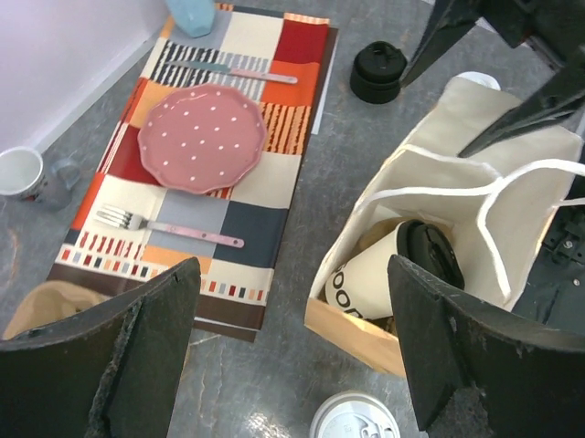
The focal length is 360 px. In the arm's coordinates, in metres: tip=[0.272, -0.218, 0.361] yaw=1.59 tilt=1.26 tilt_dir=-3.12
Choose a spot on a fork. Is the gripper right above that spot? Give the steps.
Fork: at (169, 228)
Where the gripper would land: (302, 333)
Error right in the image ≈ -0.189 m
Error up in the image ≈ 0.144 m
Image right, in the arm's axes = (cos(yaw), sin(yaw)) = (cos(1.59), sin(1.59)) = (-0.019, 1.000)
Image up, in the arm's axes = (-sin(yaw), cos(yaw)) = (-1.000, -0.019)
Move = error right × image right + error up × image up = -0.189 × (-0.019, 1.000) + 0.144 × (-1.000, -0.019) = (-0.140, -0.192) m
New position = tip + move = (0.272, -0.218) + (-0.140, -0.192) = (0.132, -0.410) m
Length of the move = √((-0.140)² + (-0.192)²) = 0.238 m
Lined up (within 0.02 m)? 0.238 ≥ 0.02, so no
